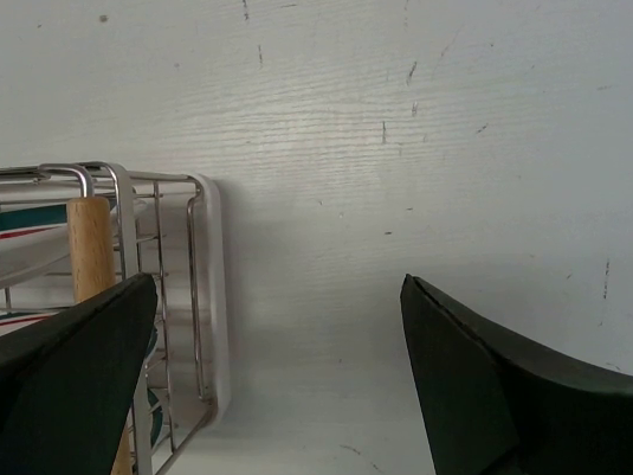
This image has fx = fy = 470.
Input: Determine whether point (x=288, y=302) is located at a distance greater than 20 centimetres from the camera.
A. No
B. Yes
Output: B
